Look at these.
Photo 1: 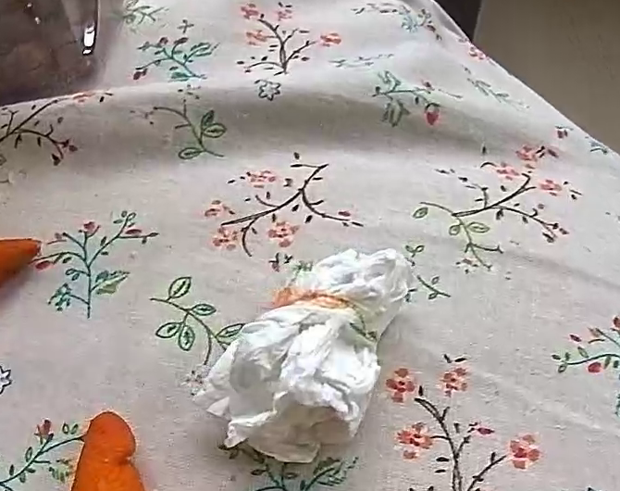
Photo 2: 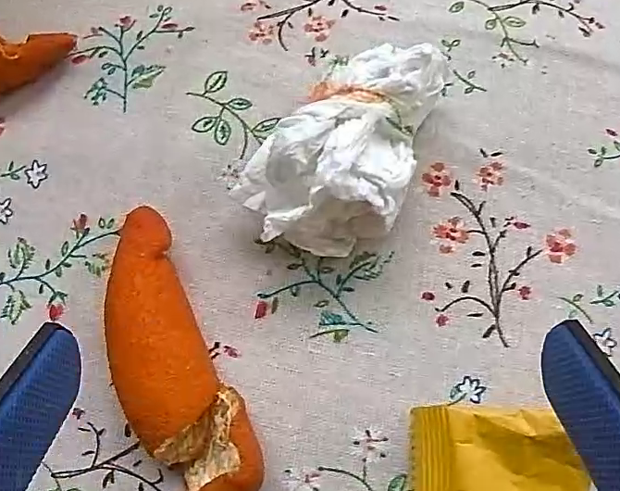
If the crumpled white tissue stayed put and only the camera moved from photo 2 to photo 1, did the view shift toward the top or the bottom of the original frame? The top
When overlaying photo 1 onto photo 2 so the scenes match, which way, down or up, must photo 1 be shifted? Up
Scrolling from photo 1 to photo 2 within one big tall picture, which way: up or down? Down
